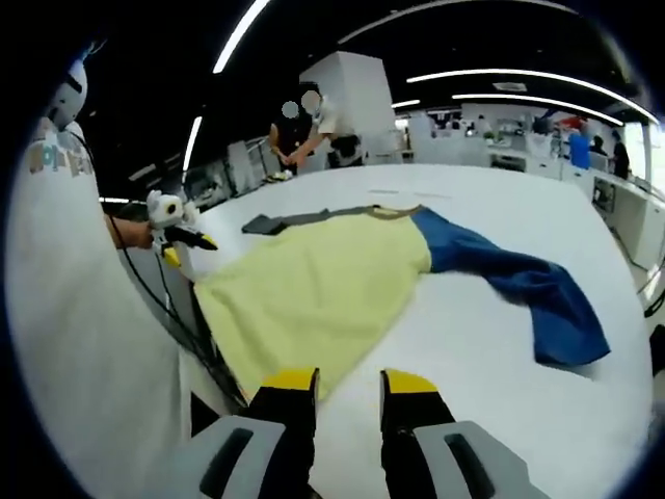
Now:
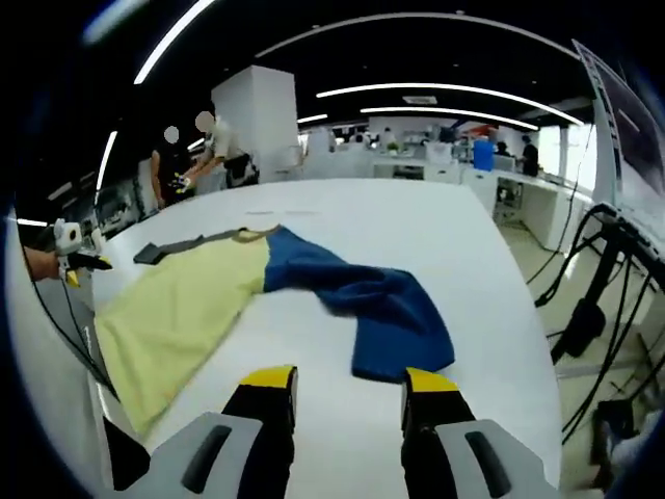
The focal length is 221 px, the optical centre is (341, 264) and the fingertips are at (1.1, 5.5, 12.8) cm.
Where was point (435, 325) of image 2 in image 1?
[590, 319]
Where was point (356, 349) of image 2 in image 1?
[535, 337]
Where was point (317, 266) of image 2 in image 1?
[489, 251]
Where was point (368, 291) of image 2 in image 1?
[540, 281]
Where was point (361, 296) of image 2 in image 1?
[536, 286]
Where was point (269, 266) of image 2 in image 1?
[432, 246]
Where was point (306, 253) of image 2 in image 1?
[462, 236]
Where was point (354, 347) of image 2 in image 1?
[533, 335]
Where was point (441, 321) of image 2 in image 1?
[595, 316]
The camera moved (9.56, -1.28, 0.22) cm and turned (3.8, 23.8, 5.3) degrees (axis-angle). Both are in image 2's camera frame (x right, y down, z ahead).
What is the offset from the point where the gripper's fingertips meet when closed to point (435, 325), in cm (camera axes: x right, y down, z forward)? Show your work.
Same point in image 1: (590, 319)
Lens distortion: too large to triangulate
Estimated depth ≈ 18.1 cm
Right of the camera ≈ 8.5 cm
Down from the camera ≈ 5.5 cm
From the fingertips = (right, down, depth) - fingertips = (8.5, 5.5, 18.1) - (1.1, 5.5, 12.8) = (7.4, 0.0, 5.3) cm
Would closing now pinch that exact spot? no
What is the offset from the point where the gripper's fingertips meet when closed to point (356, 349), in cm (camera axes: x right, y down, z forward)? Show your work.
Same point in image 1: (535, 337)
Lens distortion: too large to triangulate
Estimated depth ≈ 17.6 cm
Right of the camera ≈ 1.3 cm
Down from the camera ≈ 7.2 cm
From the fingertips = (right, down, depth) - fingertips = (1.3, 7.2, 17.6) - (1.1, 5.5, 12.8) = (0.2, 1.7, 4.8) cm
Would closing now pinch that exact spot? no
